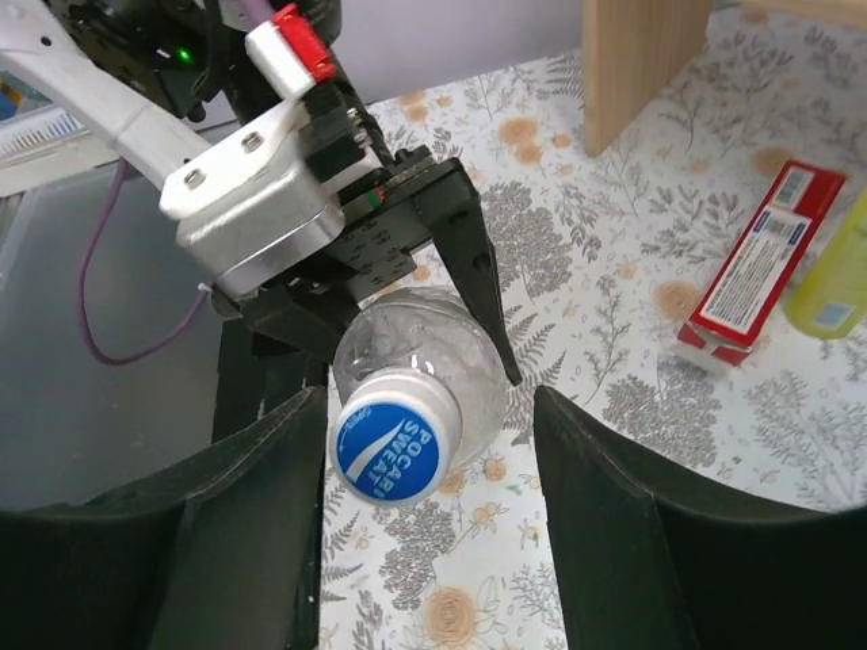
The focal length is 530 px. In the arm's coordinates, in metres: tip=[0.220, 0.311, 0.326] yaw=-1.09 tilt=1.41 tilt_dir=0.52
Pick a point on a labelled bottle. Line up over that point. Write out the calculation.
Labelled bottle: at (420, 375)
Where the gripper would land: (429, 399)
Gap right in the image ≈ 0.001 m
Gap up in the image ≈ 0.000 m
Image right, in the arm's axes = (cos(yaw), sin(yaw)) = (cos(-1.09), sin(-1.09)) = (0.462, -0.887)
Image up, in the arm's axes = (-sin(yaw), cos(yaw)) = (0.887, 0.462)
Move = gap right × image right + gap up × image up = 0.001 × (0.462, -0.887) + 0.000 × (0.887, 0.462) = (0.000, -0.001) m
Goal = tip + move = (0.220, 0.311) + (0.000, -0.001) = (0.220, 0.310) m
Length of the move = √(0.000² + (-0.001)²) = 0.001 m
Lined up before the move (within 0.02 m)? 0.001 < 0.02, so yes
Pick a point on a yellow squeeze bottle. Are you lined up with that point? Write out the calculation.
Yellow squeeze bottle: at (829, 304)
Where the gripper would land: (429, 399)
Gap right in the image ≈ 0.234 m
Gap up in the image ≈ 0.155 m
Image right, in the arm's axes = (cos(yaw), sin(yaw)) = (cos(-1.09), sin(-1.09)) = (0.462, -0.887)
Image up, in the arm's axes = (-sin(yaw), cos(yaw)) = (0.887, 0.462)
Move = gap right × image right + gap up × image up = 0.234 × (0.462, -0.887) + 0.155 × (0.887, 0.462) = (0.246, -0.136) m
Goal = tip + move = (0.220, 0.311) + (0.246, -0.136) = (0.466, 0.175) m
Length of the move = √(0.246² + (-0.136)²) = 0.281 m
Lined up (within 0.02 m)? 0.281 ≥ 0.02, so no
